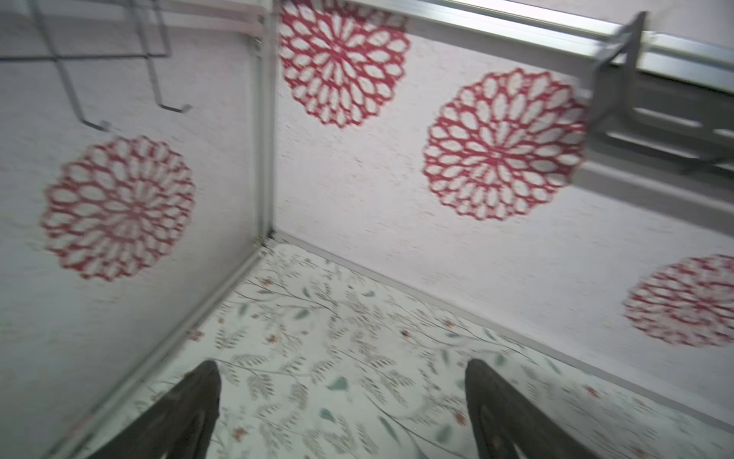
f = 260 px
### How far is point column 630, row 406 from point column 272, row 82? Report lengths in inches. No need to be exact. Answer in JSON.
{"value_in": 30}

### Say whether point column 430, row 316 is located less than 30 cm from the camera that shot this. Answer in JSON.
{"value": false}

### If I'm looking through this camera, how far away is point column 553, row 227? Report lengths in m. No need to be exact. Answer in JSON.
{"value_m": 0.40}

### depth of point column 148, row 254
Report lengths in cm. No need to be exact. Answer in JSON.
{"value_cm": 36}

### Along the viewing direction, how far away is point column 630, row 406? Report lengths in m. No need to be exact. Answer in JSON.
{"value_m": 0.41}

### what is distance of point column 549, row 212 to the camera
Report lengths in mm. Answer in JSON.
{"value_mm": 394}

